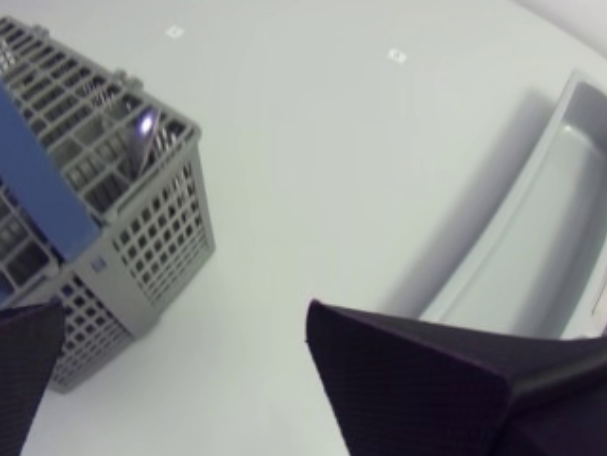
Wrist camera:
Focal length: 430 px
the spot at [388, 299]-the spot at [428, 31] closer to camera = the spot at [388, 299]
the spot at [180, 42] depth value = 401 mm
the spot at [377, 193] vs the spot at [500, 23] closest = the spot at [377, 193]
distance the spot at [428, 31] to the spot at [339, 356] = 443 mm
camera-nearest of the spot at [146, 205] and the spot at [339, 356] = the spot at [339, 356]
